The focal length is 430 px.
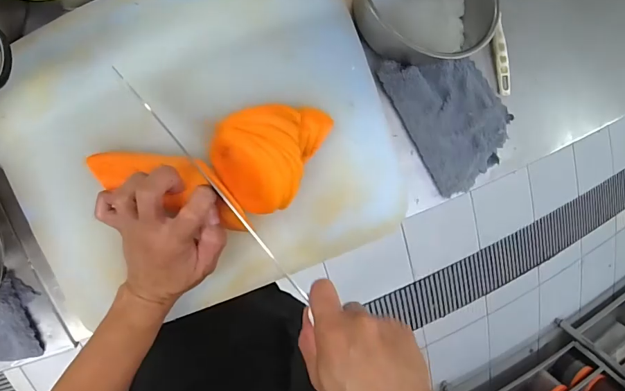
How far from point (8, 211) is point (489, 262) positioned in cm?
161.9

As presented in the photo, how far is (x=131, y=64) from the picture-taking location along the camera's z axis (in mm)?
370

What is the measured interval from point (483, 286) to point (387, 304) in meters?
0.429

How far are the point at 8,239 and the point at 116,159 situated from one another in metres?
0.196

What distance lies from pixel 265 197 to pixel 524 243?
1.612 meters

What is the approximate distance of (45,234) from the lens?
380mm

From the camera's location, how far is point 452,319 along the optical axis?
5.143 ft

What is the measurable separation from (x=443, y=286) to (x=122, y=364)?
1.404m

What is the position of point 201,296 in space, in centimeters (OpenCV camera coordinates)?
(-11.8, 11.0, 44.0)

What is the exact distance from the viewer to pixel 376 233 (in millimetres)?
472

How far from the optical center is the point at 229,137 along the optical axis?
1.297ft

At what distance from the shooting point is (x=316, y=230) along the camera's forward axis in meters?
0.454

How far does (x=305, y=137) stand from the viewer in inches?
16.22

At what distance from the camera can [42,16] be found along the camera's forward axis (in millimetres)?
376

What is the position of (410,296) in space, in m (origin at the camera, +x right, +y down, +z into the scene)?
(0.375, 0.363, 1.528)

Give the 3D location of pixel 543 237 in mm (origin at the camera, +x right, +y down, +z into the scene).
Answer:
(1059, 167, 1723)

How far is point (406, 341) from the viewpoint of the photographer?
0.309 m
